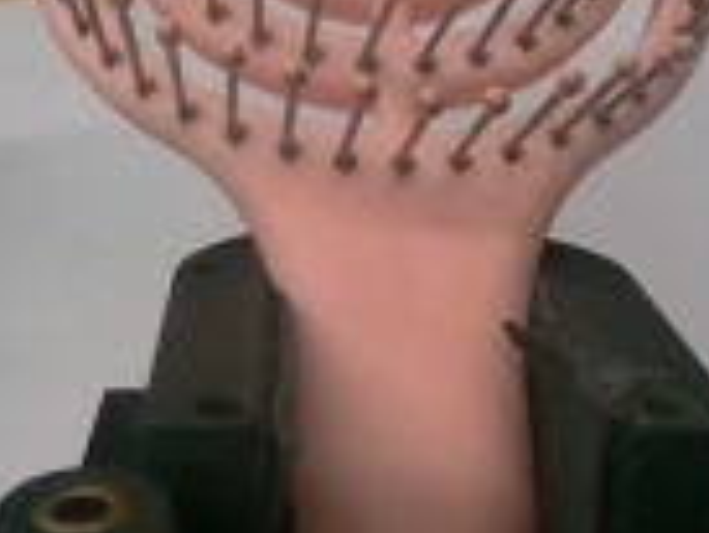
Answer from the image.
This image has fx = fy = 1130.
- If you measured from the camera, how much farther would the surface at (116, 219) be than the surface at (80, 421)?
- Something like 4.9 centimeters.
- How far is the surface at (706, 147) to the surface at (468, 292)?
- I get 16.9 centimeters.
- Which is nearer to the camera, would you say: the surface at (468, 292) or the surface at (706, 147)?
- The surface at (468, 292).
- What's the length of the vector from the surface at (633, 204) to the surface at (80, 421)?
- That's roughly 12.1 centimeters.
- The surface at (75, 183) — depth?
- Somewhere near 28.8 centimeters.
